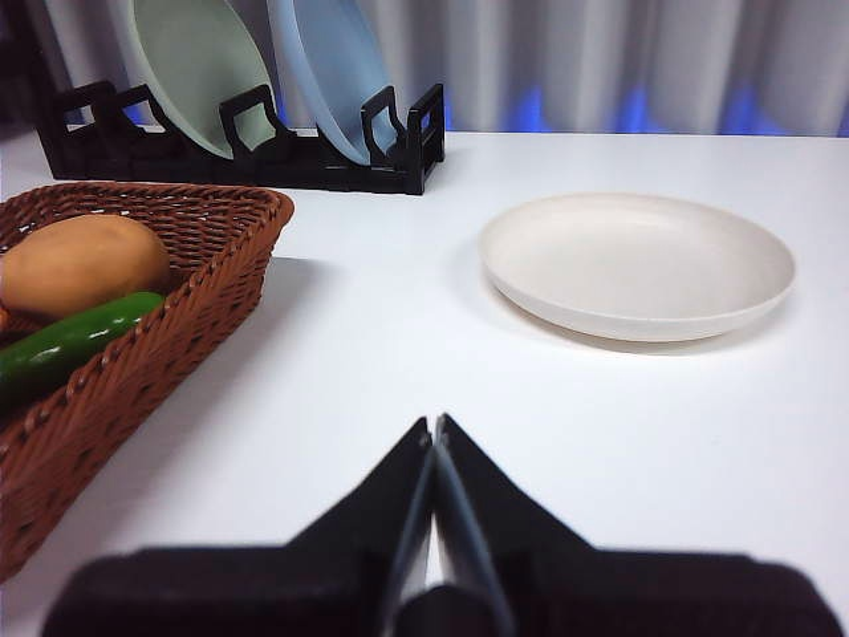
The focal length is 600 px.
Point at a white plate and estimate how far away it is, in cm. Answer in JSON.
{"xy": [614, 266], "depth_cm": 42.6}
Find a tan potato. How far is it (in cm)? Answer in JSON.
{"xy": [84, 262], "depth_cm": 31.3}
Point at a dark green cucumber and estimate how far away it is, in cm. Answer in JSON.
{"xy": [36, 364], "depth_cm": 28.4}
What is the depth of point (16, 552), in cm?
22.8
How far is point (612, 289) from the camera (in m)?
0.40
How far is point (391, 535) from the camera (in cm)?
8.2
